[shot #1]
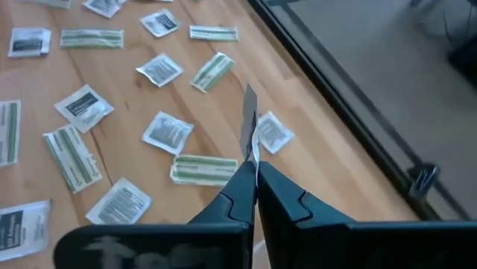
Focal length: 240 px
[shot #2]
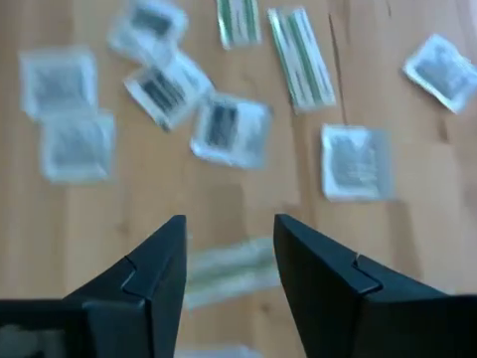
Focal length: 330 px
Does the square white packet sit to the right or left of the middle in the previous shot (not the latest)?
left
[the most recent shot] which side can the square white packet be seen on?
right
